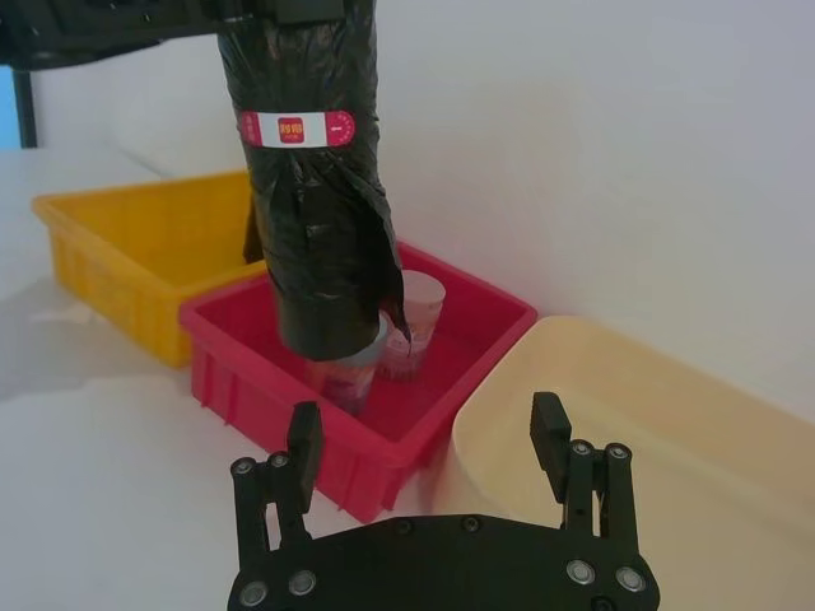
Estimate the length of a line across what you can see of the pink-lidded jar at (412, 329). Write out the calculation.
Real size ≈ 8.8 cm
Edges: (399, 380), (426, 275)
Apparent size = √((426 - 399)² + (380 - 275)²) = 108 px
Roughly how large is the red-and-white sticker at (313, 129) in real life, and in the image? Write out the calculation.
Real size ≈ 3.5 cm
Edges: (241, 129), (354, 129)
Apparent size = 354 - 241 = 113 px
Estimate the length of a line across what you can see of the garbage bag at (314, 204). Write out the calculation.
Real size ≈ 11.4 cm
Edges: (297, 24), (330, 359)
Apparent size = √((330 - 297)² + (359 - 24)²) = 337 px
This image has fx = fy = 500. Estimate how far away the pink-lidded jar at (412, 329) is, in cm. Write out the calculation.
Depth = focal length · real size / apparent size = 500 · 8.8 / 108 = 40.7 cm
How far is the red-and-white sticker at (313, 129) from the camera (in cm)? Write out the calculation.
Depth = focal length · real size / apparent size = 500 · 3.5 / 113 = 15.5 cm
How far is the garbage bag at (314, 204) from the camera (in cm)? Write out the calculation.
Depth = focal length · real size / apparent size = 500 · 11.4 / 337 = 16.9 cm
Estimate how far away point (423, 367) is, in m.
0.432
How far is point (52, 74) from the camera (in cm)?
72.5
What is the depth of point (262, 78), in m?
0.140
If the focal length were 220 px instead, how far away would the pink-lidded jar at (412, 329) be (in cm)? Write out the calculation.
Depth = focal length · real size / apparent size = 220 · 8.8 / 108 = 17.9 cm
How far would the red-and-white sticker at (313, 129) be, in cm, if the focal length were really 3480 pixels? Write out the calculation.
Depth = focal length · real size / apparent size = 3480 · 3.5 / 113 = 107.8 cm
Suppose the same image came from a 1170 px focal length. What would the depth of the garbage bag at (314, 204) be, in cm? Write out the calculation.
Depth = focal length · real size / apparent size = 1170 · 11.4 / 337 = 39.6 cm
